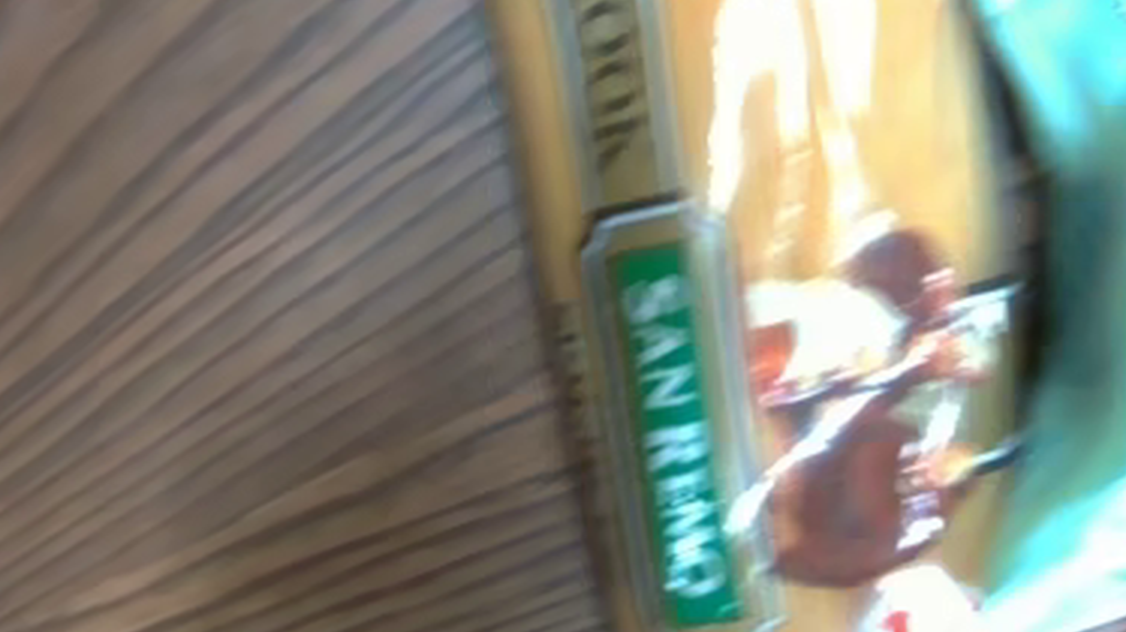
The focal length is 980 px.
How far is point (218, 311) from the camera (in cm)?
21.1
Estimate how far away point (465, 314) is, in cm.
20.5
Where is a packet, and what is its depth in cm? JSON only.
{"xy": [769, 173], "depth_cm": 15.7}
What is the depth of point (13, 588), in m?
0.230
